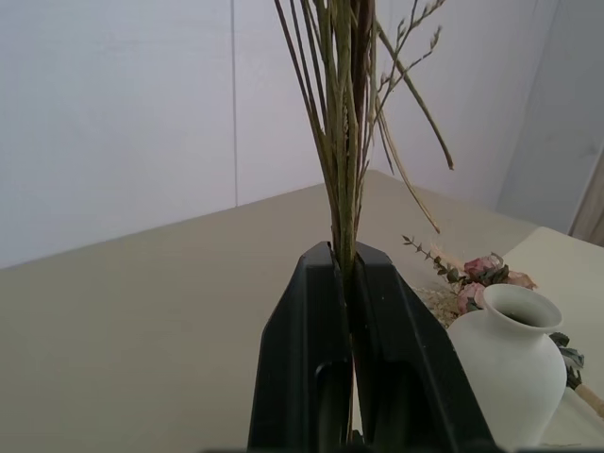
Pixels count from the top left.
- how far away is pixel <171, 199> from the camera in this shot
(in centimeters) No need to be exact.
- 62 centimeters
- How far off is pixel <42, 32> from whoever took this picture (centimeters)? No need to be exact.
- 44 centimeters
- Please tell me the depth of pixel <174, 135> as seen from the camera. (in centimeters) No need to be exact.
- 59 centimeters
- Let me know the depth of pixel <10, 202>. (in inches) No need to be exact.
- 19 inches
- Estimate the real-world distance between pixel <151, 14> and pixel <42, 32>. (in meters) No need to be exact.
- 0.14 meters
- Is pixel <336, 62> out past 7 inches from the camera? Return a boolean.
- False
